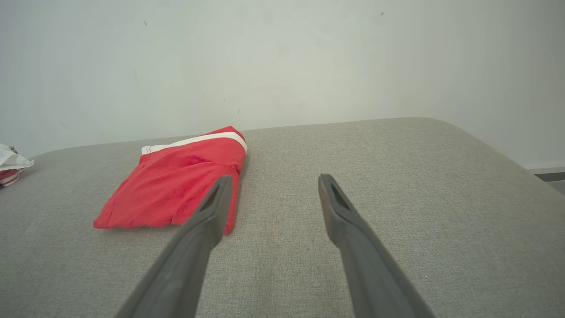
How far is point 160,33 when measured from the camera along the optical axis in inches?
20.54

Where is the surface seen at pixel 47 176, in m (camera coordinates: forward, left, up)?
(0.377, 0.435, -0.002)

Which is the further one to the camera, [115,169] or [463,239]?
[115,169]

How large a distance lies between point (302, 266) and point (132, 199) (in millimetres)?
206

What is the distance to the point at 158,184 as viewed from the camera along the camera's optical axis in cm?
25.5

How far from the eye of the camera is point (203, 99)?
23.68 inches

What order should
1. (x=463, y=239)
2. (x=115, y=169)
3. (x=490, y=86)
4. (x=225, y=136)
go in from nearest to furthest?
1. (x=463, y=239)
2. (x=225, y=136)
3. (x=115, y=169)
4. (x=490, y=86)

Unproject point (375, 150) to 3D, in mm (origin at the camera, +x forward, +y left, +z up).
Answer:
(333, -143, 38)

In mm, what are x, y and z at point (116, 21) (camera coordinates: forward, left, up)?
(510, 414, 382)

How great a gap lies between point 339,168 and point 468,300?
0.19m

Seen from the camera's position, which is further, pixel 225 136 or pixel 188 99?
pixel 188 99

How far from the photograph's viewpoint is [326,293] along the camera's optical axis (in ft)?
0.57

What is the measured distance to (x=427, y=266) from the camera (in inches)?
7.18

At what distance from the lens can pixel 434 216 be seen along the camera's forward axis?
0.22 meters

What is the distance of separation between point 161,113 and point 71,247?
0.49 meters

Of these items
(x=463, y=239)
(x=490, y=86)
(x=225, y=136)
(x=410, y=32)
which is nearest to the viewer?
(x=463, y=239)

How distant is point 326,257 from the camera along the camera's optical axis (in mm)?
199

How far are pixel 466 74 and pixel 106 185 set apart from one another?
81.9 cm

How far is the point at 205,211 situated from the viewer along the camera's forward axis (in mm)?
85

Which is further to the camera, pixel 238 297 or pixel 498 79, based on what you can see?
pixel 498 79

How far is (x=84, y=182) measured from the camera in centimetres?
33.6

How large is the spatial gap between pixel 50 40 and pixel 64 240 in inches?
25.23

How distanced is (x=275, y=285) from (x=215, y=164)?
0.15 m
